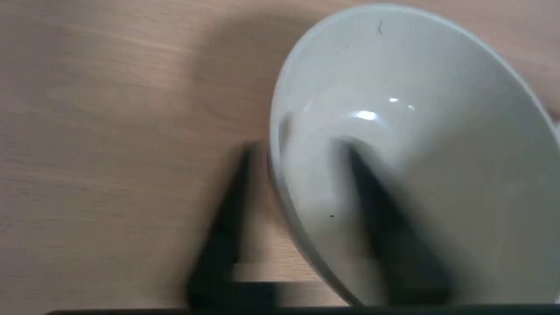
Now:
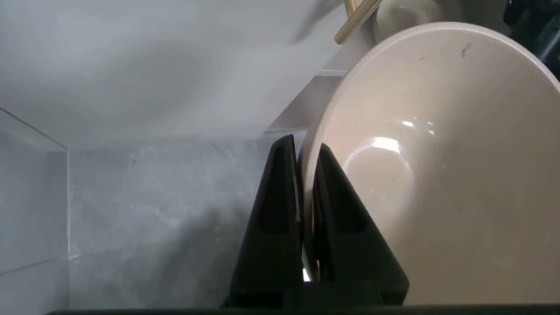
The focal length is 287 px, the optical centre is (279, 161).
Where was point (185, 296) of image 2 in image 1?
out of view
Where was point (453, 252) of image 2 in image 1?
out of view
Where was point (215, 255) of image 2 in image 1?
out of view
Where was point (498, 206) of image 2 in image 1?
out of view
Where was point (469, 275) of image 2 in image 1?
out of view
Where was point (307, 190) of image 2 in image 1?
moved
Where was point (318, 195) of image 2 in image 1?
on the gripper
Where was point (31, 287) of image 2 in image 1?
out of view
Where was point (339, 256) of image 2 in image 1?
on the gripper
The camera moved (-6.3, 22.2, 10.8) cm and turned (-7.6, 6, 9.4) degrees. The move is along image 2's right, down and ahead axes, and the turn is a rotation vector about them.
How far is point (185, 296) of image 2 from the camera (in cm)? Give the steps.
In image 1: out of view, so can't triangulate
Estimated depth ~ 65.1 cm
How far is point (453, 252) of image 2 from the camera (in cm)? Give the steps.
In image 1: out of view, so can't triangulate
Estimated depth ~ 15.3 cm
